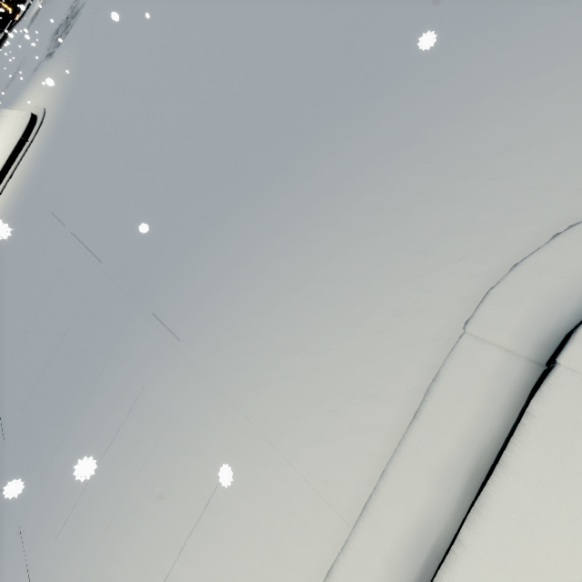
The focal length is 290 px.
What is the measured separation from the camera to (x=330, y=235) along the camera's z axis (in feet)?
8.20

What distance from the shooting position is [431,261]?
6.57ft

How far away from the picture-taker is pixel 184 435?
263 centimetres

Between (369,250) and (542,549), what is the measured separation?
1.78m

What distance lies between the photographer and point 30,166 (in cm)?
932

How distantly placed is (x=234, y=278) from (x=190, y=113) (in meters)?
3.34

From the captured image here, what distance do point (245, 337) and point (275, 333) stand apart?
1.06 feet

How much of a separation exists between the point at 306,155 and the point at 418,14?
5.42 feet

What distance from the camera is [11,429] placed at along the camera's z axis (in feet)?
14.4

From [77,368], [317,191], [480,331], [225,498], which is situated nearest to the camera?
[480,331]

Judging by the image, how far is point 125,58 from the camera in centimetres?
761

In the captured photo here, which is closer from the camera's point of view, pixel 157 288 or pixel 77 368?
pixel 157 288

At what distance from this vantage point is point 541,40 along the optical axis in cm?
209

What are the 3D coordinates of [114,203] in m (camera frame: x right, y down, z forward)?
(-3.07, -1.52, 5.05)

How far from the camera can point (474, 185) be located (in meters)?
2.01

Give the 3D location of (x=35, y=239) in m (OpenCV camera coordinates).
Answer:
(-5.85, -1.18, 6.67)

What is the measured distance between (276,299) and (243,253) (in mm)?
712

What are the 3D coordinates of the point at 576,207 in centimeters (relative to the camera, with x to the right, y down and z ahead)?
(165, -48, 168)

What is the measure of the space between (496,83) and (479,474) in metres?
2.62

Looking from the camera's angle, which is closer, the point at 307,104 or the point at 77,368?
the point at 307,104

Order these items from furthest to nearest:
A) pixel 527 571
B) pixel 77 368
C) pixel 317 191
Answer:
1. pixel 77 368
2. pixel 317 191
3. pixel 527 571

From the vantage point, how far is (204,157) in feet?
13.0

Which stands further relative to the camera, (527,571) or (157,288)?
(157,288)
